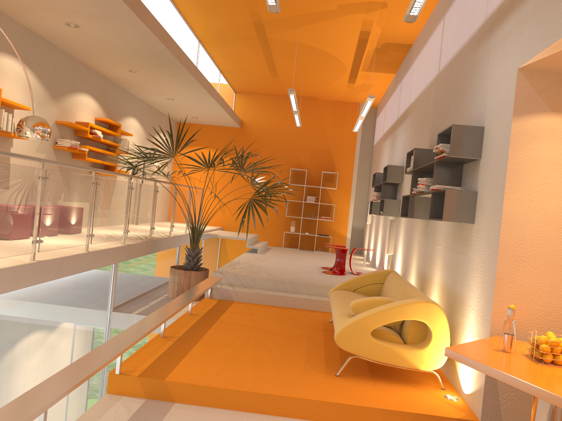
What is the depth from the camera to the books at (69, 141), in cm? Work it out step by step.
Edges: (56, 142), (80, 142)
Actual size across the view ≈ 34.8 cm
Size in pixels = 80 − 56 = 24 px
Focal length ≈ 490 px
Distance = focal length × actual size ÷ size in pixels = 490 × 34.8 ÷ 24 = 710.5 cm
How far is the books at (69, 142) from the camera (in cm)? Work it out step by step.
Edges: (56, 141), (80, 142)
Actual size across the view ≈ 34.7 cm
Size in pixels = √((80 − 56)² + (142 − 141)²) = 24 px
Distance = focal length × actual size ÷ size in pixels = 490 × 34.7 ÷ 24 = 708.5 cm
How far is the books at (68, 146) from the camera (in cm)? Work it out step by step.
Edges: (56, 145), (79, 147)
Actual size across the view ≈ 33.6 cm
Size in pixels = √((79 − 56)² + (147 − 145)²) = 23 px
Distance = focal length × actual size ÷ size in pixels = 490 × 33.6 ÷ 23 = 715.8 cm
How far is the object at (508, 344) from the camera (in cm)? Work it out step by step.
Edges: (508, 333), (508, 352)
Actual size across the view ≈ 11.7 cm
Size in pixels = 352 − 333 = 19 px
Distance = focal length × actual size ÷ size in pixels = 490 × 11.7 ÷ 19 = 301.7 cm
